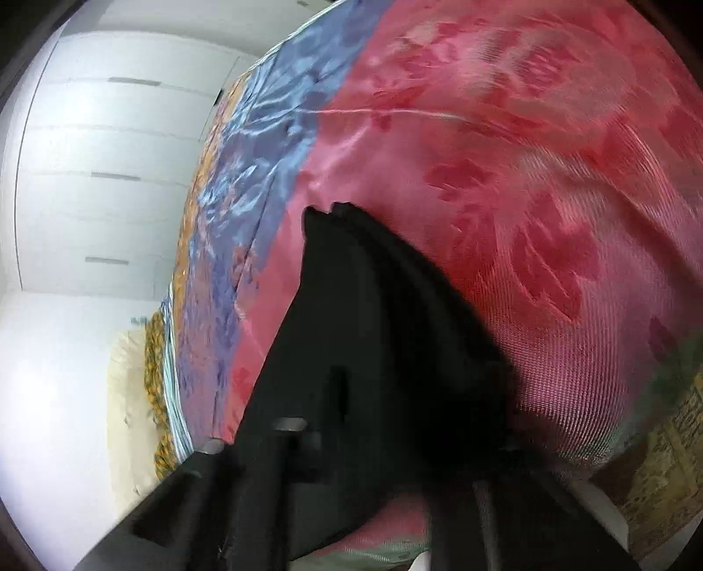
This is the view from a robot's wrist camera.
Operator: Which is the closer of the two, the spot at pixel column 540, row 294 or the spot at pixel column 185, row 114?
Robot: spot at pixel column 540, row 294
Operator: What distance is the spot at pixel column 517, row 290 from the camera at, in centimetres? Number only.
Robot: 8.1
Operator: i need the depth for the spot at pixel column 191, row 269
I need it in centimetres. Number only.
Robot: 66.5
Operator: If I drew a straight line from the spot at pixel column 191, row 269 to the spot at pixel column 215, row 400, how long would it be, in centimetres? Number only.
Robot: 42.8
Operator: How far back from the lens is the spot at pixel column 215, row 400, in centimetres? Number only.
Robot: 41.1
Operator: The spot at pixel column 175, row 114 is further than the spot at pixel column 357, row 189 by how much, in centimetres? Number only.
Robot: 122.0
